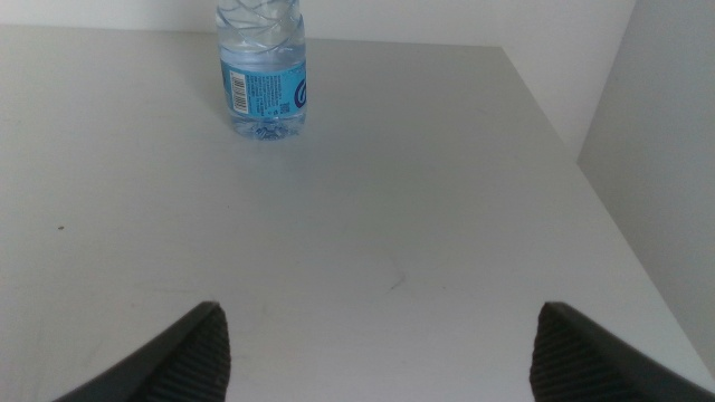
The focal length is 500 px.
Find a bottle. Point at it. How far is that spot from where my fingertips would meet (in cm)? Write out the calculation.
Where the fingertips would meet: at (381, 340), depth: about 11.9 cm
Bottle: at (259, 24), depth: about 36.6 cm
Ahead = object depth - fingertip depth = 36.6 - 11.9 = 24.7 cm
Right of the fingertips: about -7.3 cm
Down from the fingertips: about -16.2 cm
Straight-line distance = sqrt(ahead^2 + right^2 + down^2) = sqrt(24.7^2 + (-7.3)^2 + (-16.2)^2) = 30.4 cm
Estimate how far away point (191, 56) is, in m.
0.556
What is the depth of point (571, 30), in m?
0.611
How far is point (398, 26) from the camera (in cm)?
59.7
